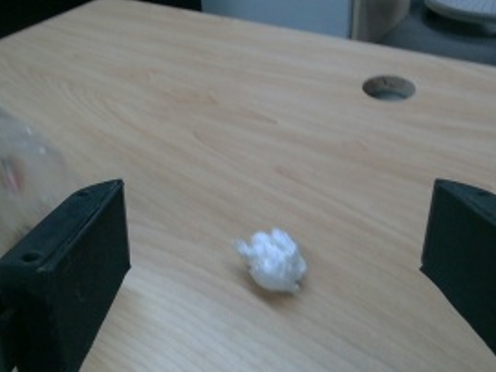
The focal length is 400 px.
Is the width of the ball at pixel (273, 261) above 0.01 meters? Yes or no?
Yes.
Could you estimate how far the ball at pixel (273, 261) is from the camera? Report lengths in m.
0.218 meters.
